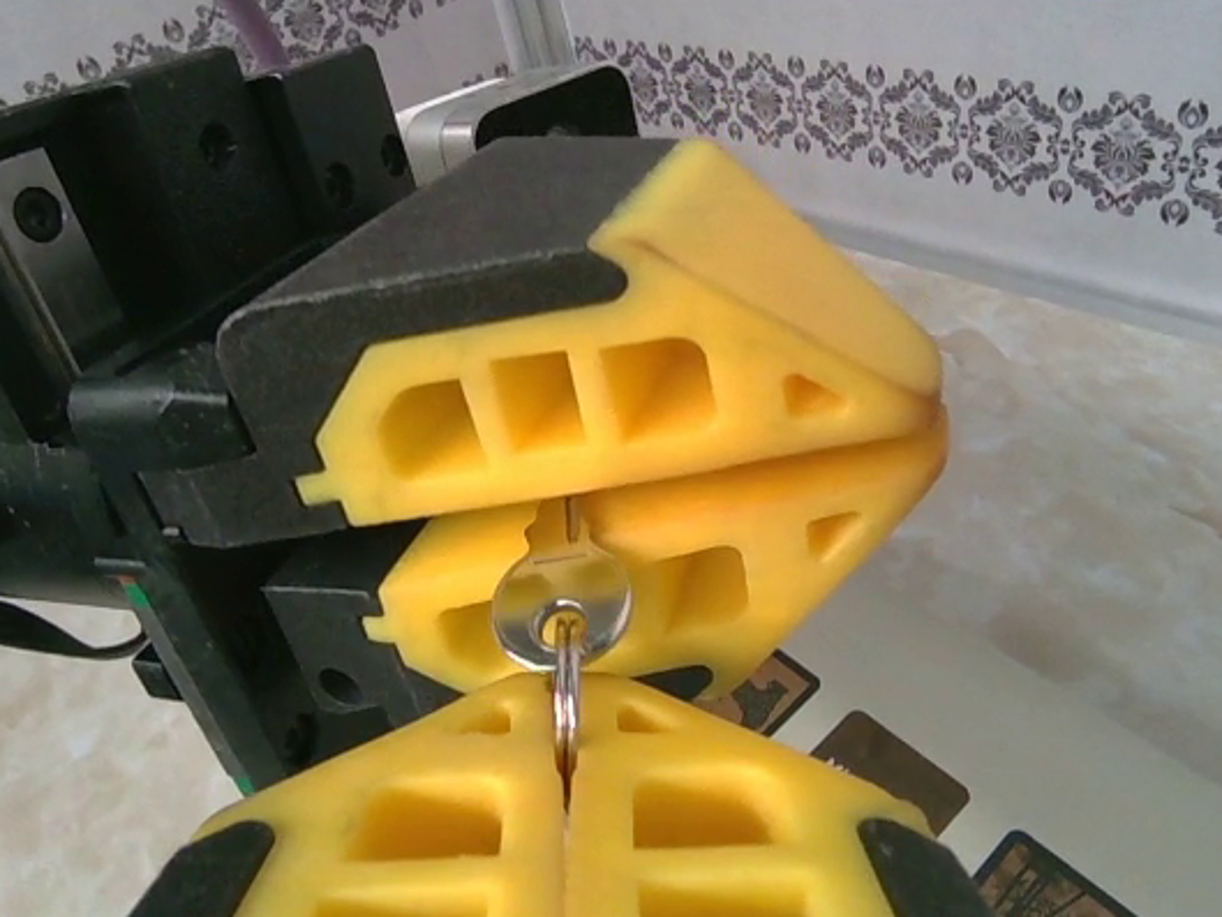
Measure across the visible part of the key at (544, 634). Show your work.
Actual size ≈ 1.2 cm
Opposite edges: (493, 616), (602, 655)
Apparent size = √((602 - 493)² + (655 - 616)²) = 116 px
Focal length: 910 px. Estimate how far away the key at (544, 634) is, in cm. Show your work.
Depth = focal length · actual size / apparent size = 910 · 1.2 / 116 = 9.4 cm
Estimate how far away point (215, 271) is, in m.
0.11
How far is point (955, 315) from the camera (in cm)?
52.5
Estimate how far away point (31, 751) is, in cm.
45.3
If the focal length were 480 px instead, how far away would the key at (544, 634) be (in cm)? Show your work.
Depth = focal length · actual size / apparent size = 480 · 1.2 / 116 = 5.0 cm
